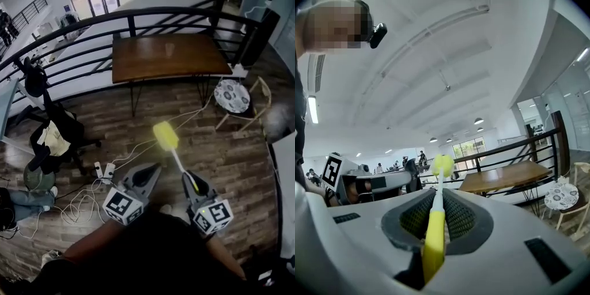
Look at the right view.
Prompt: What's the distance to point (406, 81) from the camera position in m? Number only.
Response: 2.48

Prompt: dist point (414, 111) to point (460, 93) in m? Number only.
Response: 2.58

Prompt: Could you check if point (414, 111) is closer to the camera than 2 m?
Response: No.

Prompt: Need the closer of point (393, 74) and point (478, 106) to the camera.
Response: point (393, 74)

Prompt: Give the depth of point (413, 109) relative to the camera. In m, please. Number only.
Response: 4.16

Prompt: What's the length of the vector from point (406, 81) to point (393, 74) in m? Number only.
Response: 0.55

